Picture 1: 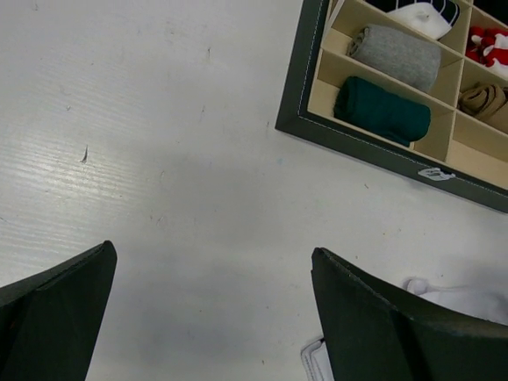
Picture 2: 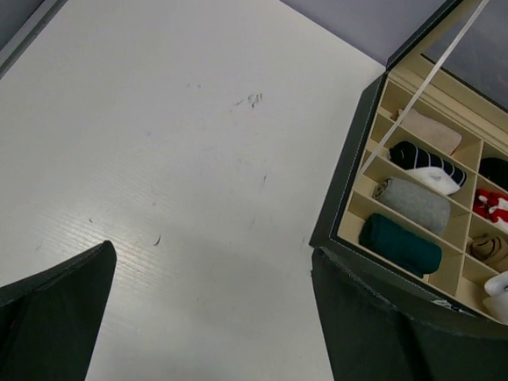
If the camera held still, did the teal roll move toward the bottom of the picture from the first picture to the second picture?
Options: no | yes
yes

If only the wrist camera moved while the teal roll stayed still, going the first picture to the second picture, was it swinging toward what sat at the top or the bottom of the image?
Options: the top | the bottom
the top

